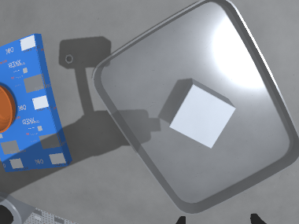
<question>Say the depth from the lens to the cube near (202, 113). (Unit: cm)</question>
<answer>30.4 centimetres</answer>
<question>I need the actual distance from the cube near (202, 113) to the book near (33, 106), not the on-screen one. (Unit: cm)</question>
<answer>26.7 centimetres</answer>
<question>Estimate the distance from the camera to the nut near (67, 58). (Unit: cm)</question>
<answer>37.3 centimetres</answer>
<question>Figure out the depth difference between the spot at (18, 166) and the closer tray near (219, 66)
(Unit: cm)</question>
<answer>7.4 centimetres</answer>
